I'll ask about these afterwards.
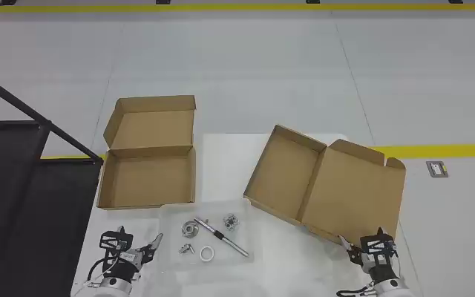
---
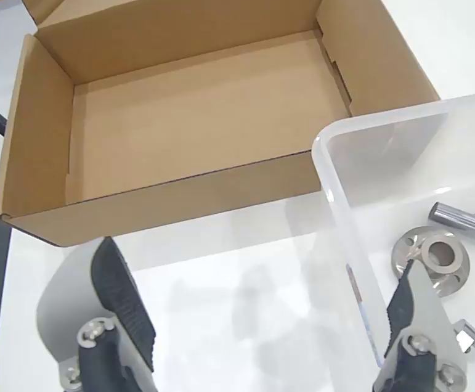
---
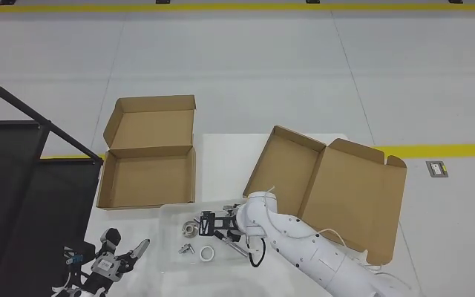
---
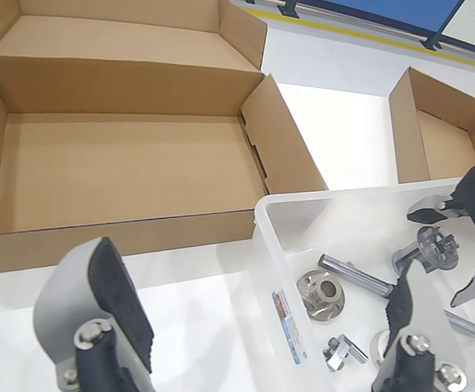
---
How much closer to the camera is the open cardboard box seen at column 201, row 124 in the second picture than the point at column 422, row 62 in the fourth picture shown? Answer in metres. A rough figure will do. 1.90 m.
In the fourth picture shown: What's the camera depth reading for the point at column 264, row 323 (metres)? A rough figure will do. 0.28 m.
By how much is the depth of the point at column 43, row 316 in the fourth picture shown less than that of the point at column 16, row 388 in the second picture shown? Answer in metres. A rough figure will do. 0.13 m.
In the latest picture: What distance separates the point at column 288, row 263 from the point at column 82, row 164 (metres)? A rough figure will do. 0.26 m.
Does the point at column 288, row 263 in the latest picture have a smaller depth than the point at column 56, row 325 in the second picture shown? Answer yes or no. No.
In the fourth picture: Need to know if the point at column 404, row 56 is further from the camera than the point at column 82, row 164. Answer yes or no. Yes.
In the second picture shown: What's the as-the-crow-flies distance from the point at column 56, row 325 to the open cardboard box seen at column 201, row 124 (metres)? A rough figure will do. 0.25 m.
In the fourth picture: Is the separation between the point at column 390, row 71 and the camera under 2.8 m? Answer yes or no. Yes.
